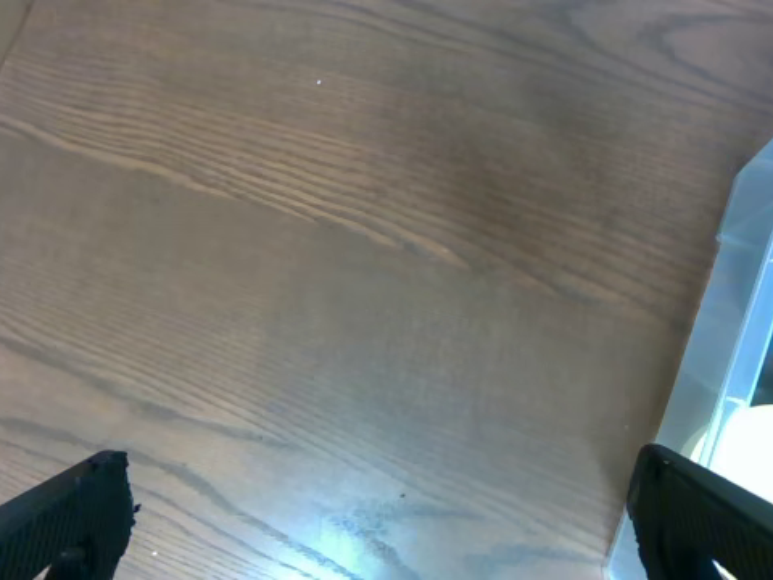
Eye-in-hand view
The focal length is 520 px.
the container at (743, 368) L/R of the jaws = Right.
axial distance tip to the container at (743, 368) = 150mm.
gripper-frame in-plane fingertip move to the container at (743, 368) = Right by 192mm, down by 80mm.
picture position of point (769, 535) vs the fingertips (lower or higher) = Lower.
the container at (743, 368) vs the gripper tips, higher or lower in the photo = Higher.
